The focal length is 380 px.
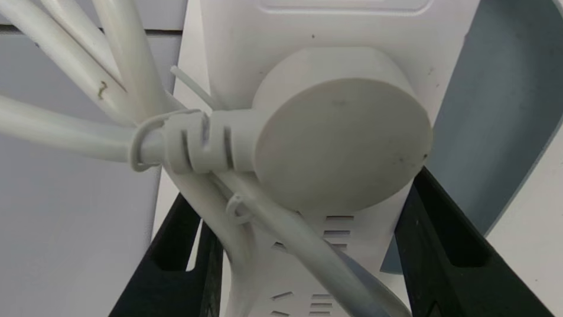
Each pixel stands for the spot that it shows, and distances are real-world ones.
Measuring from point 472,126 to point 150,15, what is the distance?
0.582 feet

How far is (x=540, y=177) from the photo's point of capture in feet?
0.531

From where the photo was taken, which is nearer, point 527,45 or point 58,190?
point 527,45

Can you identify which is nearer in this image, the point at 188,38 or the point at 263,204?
the point at 263,204

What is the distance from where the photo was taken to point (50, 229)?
0.716 feet

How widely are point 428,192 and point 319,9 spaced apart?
62mm

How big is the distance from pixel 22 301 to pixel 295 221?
0.719 ft

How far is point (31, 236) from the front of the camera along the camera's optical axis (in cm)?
20.9

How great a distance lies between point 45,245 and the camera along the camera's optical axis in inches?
8.65

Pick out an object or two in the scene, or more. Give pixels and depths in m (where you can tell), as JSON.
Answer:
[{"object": "dish", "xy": [512, 87], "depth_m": 0.159}, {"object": "power strip", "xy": [289, 271]}]

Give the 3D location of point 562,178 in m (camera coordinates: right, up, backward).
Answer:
(0.116, -0.008, -0.158)

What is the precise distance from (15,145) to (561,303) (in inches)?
10.31

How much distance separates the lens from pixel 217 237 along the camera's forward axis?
10.1 cm

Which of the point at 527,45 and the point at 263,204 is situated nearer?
the point at 263,204

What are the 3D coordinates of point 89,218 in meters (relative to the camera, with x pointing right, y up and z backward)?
(-0.124, -0.039, -0.241)

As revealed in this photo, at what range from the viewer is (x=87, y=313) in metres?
0.279

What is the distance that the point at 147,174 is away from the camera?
27.0 cm

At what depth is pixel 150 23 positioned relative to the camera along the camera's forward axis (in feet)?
0.714
